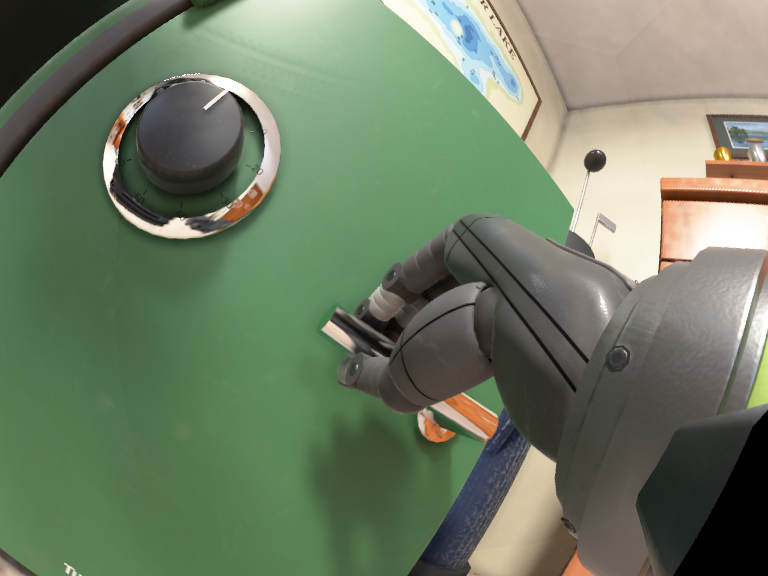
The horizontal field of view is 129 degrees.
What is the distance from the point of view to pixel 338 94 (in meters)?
0.193

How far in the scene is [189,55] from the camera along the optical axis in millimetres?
148

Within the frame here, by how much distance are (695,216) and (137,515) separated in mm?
656

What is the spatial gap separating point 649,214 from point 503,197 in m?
1.171

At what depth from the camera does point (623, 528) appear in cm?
2.7

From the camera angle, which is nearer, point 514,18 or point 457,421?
point 457,421

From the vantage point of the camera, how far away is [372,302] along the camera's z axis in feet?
0.474

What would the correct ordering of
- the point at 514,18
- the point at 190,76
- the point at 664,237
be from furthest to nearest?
the point at 514,18 > the point at 664,237 > the point at 190,76

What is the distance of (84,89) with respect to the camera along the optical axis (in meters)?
0.117

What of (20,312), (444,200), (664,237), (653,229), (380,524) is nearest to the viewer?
(20,312)

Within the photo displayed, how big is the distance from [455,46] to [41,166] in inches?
47.07

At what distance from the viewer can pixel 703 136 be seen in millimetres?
956

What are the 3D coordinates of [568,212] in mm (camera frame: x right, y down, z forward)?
(183, -75, 301)

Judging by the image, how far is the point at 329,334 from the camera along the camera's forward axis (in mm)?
132

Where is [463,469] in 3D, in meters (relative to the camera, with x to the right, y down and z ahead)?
(0.056, 0.128, 0.213)

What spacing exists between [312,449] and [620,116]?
2062 mm

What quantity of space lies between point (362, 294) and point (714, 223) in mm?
498

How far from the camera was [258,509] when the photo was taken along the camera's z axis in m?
0.149

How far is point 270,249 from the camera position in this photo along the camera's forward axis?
0.167 m

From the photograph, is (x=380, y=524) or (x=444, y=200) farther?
(x=444, y=200)

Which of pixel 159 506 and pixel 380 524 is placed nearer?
pixel 159 506

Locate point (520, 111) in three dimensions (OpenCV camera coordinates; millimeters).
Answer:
(580, -750, 1241)

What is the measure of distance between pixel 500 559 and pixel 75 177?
3.377ft
